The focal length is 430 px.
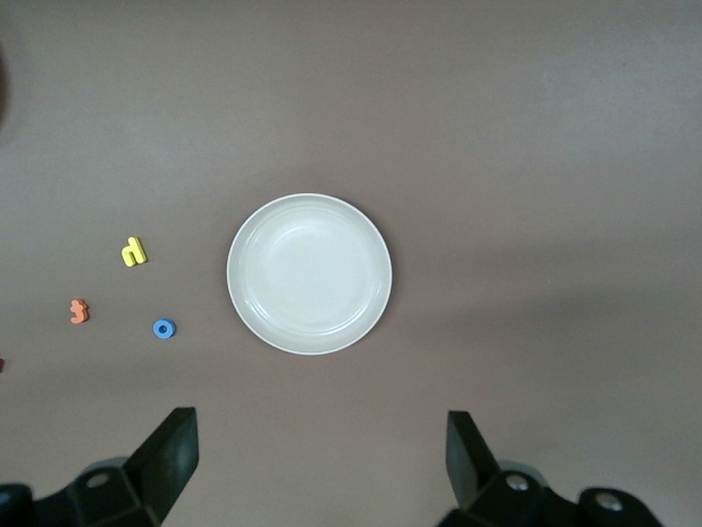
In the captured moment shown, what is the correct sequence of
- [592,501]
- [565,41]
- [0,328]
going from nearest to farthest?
1. [592,501]
2. [565,41]
3. [0,328]

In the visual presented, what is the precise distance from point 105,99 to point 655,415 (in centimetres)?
80.9

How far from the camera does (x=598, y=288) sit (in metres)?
0.534

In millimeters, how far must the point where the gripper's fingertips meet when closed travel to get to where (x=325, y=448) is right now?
462

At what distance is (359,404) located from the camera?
56.9 centimetres

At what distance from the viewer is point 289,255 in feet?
1.728

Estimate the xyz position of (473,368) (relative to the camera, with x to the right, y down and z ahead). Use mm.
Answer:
(157, 135, 557)

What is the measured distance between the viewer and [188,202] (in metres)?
0.521

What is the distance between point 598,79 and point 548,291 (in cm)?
25.6

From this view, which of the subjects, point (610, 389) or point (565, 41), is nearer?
point (565, 41)

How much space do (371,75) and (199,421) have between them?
0.500 metres

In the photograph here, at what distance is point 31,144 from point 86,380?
0.310m

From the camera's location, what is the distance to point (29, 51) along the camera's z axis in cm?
49.1

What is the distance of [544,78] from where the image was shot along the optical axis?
1.604 ft

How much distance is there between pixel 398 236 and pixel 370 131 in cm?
13.0

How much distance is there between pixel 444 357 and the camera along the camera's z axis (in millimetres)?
555

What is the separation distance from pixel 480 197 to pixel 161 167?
38.9 cm

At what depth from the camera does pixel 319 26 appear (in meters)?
0.481

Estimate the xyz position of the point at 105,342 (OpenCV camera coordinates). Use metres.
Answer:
(-0.328, 0.102, 0.558)

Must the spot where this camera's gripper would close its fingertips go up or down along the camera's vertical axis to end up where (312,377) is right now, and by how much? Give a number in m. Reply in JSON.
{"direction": "down", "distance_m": 0.089}

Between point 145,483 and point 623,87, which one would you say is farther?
point 623,87

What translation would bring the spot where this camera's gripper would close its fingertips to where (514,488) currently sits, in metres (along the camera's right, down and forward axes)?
(0.050, -0.006, -0.062)

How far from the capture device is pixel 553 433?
0.572m

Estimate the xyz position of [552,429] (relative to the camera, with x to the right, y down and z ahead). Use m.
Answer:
(0.269, 0.223, 0.571)

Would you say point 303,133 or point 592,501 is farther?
point 303,133

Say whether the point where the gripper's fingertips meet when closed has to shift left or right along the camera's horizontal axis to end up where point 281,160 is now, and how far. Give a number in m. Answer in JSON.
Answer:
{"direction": "left", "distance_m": 0.076}

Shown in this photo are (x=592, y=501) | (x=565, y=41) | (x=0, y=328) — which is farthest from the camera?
(x=0, y=328)
